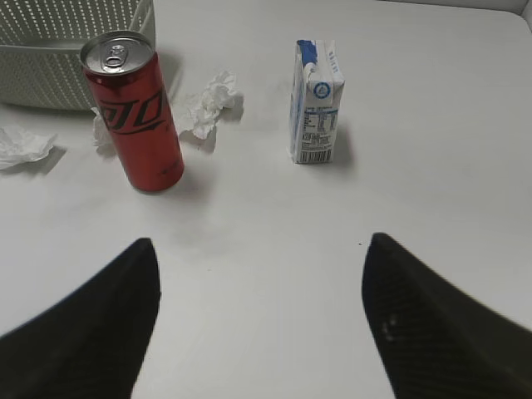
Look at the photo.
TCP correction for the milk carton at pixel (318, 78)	5.1 centimetres to the right, 1.2 centimetres up.
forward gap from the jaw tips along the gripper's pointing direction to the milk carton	24.7 centimetres.
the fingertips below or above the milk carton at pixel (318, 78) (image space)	Below.
